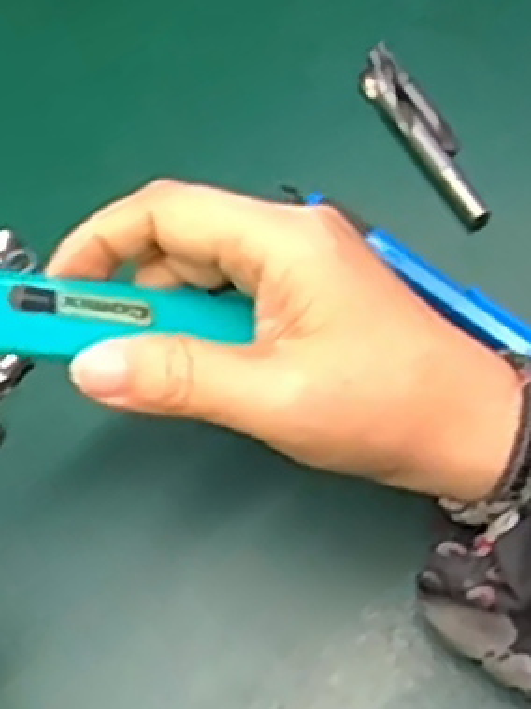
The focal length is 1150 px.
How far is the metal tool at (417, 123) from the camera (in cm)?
42.7
